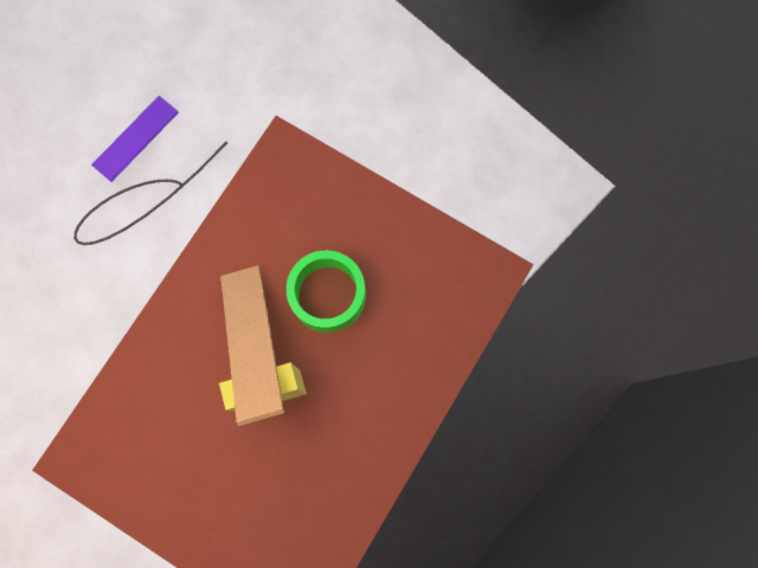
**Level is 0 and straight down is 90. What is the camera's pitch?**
approx. 78°

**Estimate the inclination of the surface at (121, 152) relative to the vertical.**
approx. 90°

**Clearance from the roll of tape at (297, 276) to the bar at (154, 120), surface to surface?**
approx. 10.8 inches

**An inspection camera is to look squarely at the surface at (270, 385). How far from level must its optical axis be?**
approx. 55°

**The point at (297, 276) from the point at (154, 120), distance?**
approx. 12.0 inches

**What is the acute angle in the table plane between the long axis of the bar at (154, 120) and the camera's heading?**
approx. 42°

